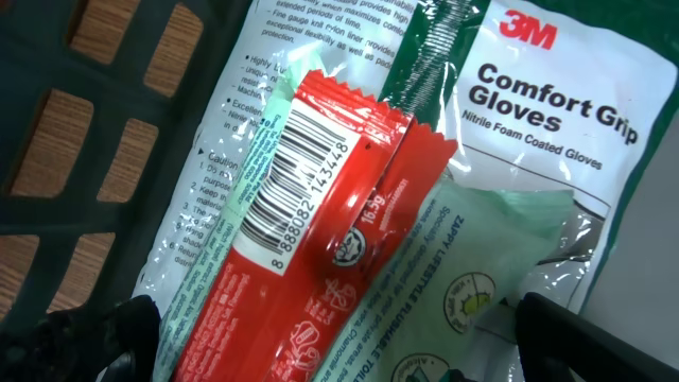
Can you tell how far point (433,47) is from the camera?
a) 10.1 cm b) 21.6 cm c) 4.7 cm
a) 10.1 cm
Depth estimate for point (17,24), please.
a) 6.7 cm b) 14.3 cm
a) 6.7 cm
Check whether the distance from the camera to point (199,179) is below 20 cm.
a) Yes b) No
a) Yes
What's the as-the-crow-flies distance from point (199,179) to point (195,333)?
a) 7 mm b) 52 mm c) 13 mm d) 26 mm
b) 52 mm
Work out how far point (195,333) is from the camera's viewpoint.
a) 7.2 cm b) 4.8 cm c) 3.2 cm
a) 7.2 cm
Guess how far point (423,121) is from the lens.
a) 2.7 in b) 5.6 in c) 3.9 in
c) 3.9 in
